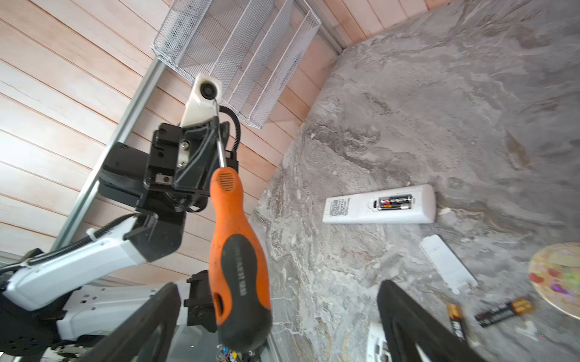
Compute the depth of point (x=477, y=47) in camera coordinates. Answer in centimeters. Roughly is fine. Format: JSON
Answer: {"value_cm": 32}
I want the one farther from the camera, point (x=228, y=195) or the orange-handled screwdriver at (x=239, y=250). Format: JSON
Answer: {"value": "point (x=228, y=195)"}
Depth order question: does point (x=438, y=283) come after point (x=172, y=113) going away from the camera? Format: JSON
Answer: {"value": false}
